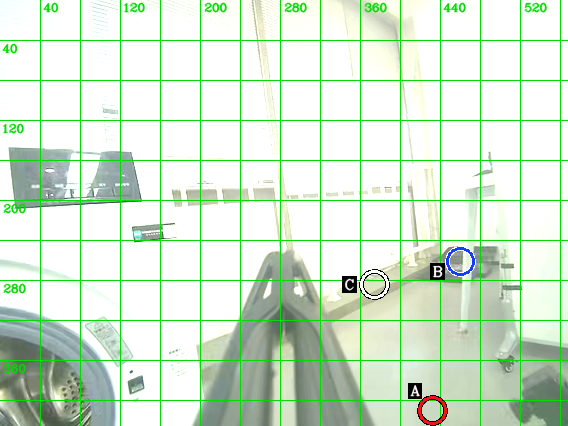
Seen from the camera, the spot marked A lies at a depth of 0.90 meters.
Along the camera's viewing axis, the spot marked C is 1.97 meters out.
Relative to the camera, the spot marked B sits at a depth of 2.06 meters.
